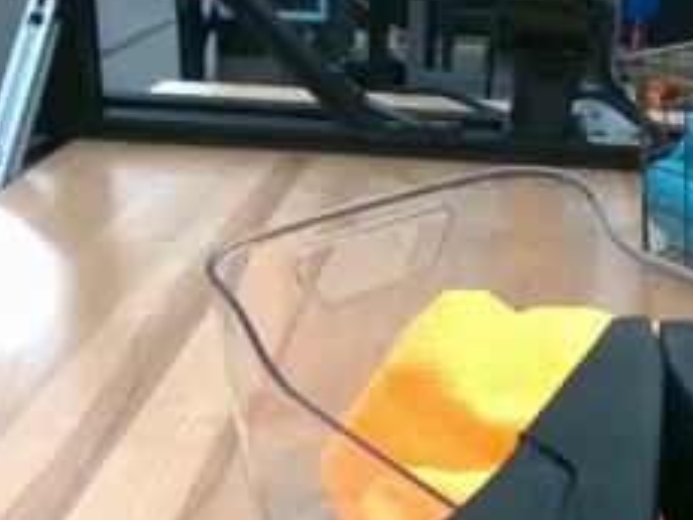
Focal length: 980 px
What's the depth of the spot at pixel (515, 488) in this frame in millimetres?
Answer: It's 68 millimeters away.
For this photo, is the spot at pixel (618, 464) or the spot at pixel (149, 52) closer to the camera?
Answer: The nearer one is the spot at pixel (618, 464).
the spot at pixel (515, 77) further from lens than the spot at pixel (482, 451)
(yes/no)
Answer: Yes.
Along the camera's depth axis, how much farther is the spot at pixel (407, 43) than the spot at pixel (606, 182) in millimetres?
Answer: Around 2081 millimeters, I think.
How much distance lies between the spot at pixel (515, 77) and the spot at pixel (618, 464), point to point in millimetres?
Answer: About 678 millimeters apart.
